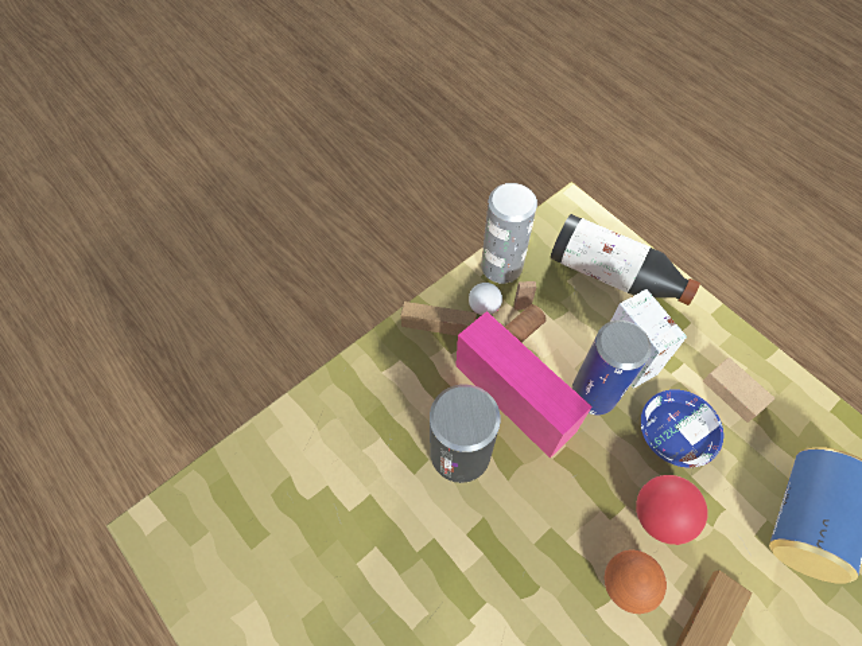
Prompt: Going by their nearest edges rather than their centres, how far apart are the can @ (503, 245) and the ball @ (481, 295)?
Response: 1.7 centimeters

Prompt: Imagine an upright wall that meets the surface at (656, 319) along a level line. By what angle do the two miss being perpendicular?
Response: 0°

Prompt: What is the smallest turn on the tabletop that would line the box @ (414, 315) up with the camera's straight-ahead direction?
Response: 79°

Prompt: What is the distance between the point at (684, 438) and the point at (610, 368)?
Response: 16.5 centimeters

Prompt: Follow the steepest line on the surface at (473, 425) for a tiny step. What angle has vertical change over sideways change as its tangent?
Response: 0°

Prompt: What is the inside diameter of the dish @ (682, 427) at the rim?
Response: 8.2 centimeters

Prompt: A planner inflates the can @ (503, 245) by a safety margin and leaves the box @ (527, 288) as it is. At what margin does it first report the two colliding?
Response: 2.9 centimeters

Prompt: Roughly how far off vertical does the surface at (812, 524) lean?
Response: 56°

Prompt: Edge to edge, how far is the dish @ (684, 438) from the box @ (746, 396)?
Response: 2.5 centimeters

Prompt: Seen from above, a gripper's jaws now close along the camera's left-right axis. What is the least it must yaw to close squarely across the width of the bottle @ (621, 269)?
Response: 60°

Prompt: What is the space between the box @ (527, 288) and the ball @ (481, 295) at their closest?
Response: 1.7 centimeters

